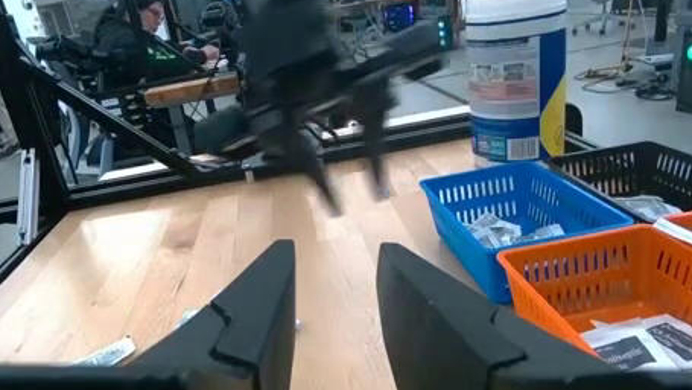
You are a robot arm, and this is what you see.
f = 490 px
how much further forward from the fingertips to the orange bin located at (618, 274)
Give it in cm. 22.3 centimetres
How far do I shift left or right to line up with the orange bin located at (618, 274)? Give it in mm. right 231 millimetres
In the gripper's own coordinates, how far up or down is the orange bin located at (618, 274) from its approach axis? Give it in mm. down 129 millimetres
